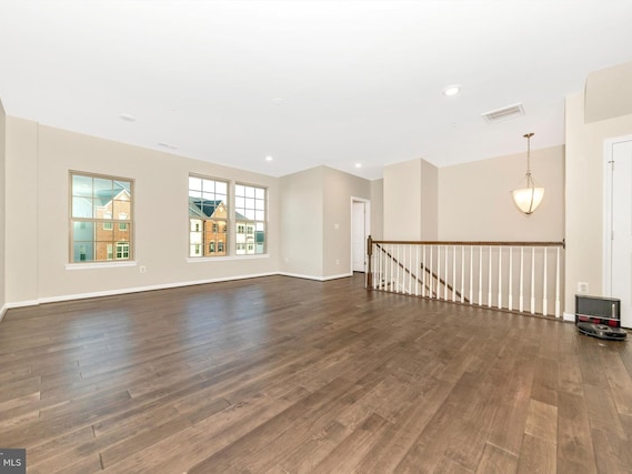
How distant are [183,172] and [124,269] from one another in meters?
2.25

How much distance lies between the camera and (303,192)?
685 cm

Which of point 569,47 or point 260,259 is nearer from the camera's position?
point 569,47

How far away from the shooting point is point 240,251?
22.1ft

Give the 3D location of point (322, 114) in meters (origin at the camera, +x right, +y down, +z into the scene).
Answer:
(0.08, -1.74, 3.83)

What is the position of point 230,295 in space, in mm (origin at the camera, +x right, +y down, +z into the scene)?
(-1525, 1037, 4667)

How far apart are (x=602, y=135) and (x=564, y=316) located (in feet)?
7.05

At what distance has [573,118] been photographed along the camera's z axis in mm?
3401

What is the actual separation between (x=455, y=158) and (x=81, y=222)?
7.39m

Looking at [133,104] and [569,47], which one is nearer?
[569,47]

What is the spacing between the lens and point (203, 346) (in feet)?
8.15

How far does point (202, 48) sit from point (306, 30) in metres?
0.99

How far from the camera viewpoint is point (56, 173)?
4.11 meters

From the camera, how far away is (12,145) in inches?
146

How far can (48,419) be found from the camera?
145 centimetres

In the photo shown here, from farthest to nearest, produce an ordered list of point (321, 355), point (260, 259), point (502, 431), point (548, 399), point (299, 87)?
point (260, 259) > point (299, 87) > point (321, 355) > point (548, 399) > point (502, 431)

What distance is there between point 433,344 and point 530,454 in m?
1.32

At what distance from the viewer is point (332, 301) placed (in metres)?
4.35

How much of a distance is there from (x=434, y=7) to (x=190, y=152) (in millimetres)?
4785

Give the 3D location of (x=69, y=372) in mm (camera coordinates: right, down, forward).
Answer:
(-1894, 1037, 1969)

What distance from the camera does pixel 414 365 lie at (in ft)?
7.21

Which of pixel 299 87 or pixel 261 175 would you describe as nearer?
pixel 299 87

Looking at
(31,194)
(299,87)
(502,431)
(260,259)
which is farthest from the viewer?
(260,259)
